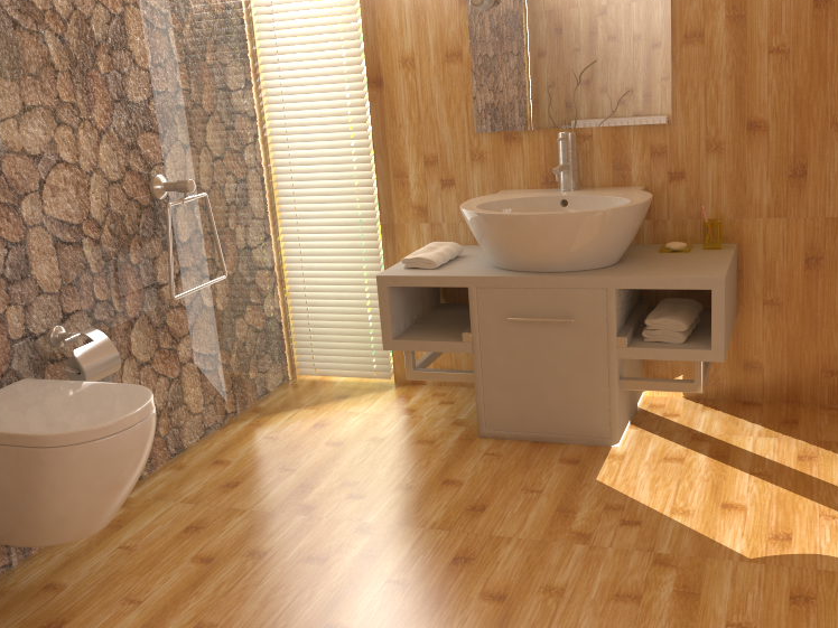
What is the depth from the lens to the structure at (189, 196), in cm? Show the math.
Edge pixels: (160, 173), (184, 297)
Actual size across the line of sight ≈ 41.8 cm
Apparent size = √((184 − 160)² + (297 − 173)²) = 126 px
Focal length ≈ 990 px
Depth = focal length × actual size ÷ apparent size = 990 × 41.8 ÷ 126 = 328.4 cm
